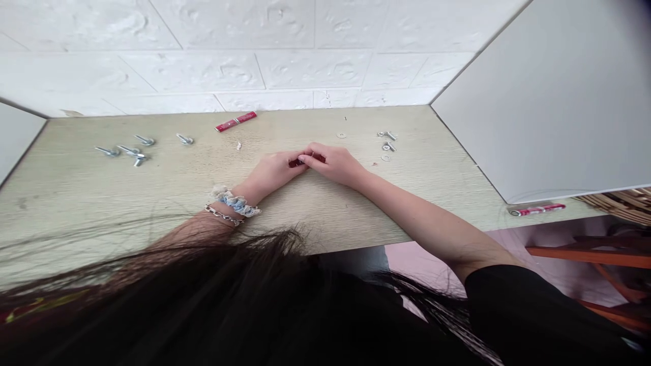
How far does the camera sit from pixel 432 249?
227mm

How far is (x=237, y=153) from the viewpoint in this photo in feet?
1.044

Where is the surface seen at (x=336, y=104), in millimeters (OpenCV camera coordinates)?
(41, -252, 386)

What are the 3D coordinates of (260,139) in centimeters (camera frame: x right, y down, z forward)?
(-12.2, -12.3, 33.6)

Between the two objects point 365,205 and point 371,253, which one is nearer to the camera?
point 365,205

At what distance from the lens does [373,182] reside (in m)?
0.241

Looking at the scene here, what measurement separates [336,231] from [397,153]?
0.246m

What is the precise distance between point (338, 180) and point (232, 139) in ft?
0.820

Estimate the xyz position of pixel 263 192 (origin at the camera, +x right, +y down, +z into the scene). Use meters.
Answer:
(-0.085, 0.018, 0.244)

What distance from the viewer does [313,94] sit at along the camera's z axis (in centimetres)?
35.0

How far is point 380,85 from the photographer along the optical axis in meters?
0.348

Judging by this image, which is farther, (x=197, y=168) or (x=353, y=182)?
(x=197, y=168)

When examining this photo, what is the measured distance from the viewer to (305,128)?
0.356m

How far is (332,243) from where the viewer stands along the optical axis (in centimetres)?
24.9

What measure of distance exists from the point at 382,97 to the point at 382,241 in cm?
41.4

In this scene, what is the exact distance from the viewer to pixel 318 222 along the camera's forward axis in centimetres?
26.3

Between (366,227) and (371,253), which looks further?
(371,253)

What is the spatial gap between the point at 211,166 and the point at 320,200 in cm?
22.0

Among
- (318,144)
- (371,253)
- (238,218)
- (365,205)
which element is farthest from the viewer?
(371,253)

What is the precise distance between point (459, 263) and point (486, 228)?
0.428 ft

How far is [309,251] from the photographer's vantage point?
24.1 centimetres

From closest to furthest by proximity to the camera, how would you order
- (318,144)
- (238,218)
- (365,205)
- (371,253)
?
(238,218)
(318,144)
(365,205)
(371,253)

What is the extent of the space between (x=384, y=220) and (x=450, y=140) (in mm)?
305
